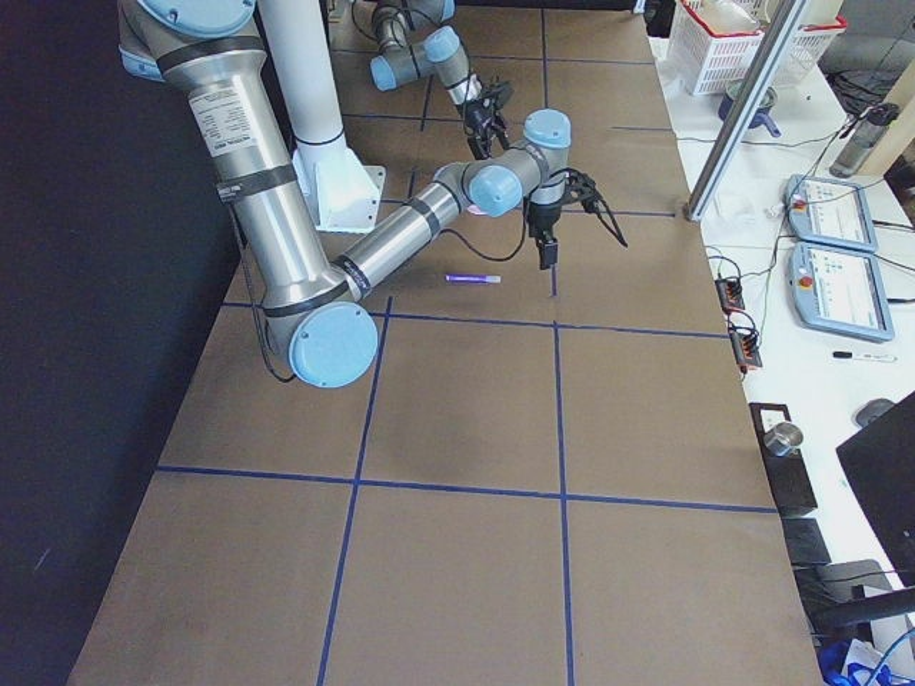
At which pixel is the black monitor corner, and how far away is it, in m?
(879, 458), 0.902 m
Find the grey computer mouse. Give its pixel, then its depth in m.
(874, 409), 1.182 m
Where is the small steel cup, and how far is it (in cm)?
(782, 438), 108.4 cm
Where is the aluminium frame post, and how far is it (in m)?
(742, 46), 1.795 m
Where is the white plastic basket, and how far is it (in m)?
(814, 30), 1.806 m
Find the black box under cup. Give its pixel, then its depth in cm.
(789, 478), 106.6 cm
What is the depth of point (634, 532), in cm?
97.1
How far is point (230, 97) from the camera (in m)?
0.58
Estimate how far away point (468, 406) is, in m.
1.12
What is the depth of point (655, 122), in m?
1.71
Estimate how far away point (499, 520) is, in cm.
98.1
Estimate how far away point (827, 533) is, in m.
1.06
